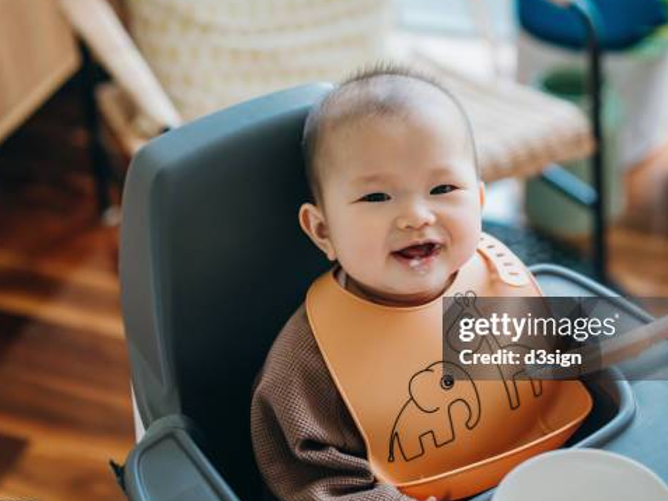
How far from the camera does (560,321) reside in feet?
3.69

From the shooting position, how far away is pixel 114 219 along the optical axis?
2.58 meters

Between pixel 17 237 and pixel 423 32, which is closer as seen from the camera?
pixel 17 237

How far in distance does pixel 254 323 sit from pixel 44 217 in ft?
5.18

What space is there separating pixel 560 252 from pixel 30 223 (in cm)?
127

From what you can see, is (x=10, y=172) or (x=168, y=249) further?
(x=10, y=172)

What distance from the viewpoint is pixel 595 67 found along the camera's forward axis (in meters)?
1.99

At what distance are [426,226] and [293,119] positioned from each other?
0.63ft

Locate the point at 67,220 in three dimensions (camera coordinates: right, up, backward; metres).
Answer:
(-0.65, 0.07, -2.59)

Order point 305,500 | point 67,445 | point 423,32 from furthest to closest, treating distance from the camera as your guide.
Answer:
point 423,32, point 67,445, point 305,500

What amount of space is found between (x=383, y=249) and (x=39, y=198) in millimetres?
1807

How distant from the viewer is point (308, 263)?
3.82 ft

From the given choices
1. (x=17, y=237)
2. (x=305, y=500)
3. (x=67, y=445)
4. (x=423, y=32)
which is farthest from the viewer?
(x=423, y=32)

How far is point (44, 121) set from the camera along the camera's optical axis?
9.53ft

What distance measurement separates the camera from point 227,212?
1.08 meters

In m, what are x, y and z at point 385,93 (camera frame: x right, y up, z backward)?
(0.05, 0.16, -1.04)

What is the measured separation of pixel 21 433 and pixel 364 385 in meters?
1.19

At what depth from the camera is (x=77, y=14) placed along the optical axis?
204cm

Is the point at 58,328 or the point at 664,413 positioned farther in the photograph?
the point at 58,328

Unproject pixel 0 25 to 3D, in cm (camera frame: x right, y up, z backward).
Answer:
(-78, 53, -248)

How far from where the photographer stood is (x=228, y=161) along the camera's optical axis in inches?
42.1

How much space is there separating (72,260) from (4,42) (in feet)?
1.80

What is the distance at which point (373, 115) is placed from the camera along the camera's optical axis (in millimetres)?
1028
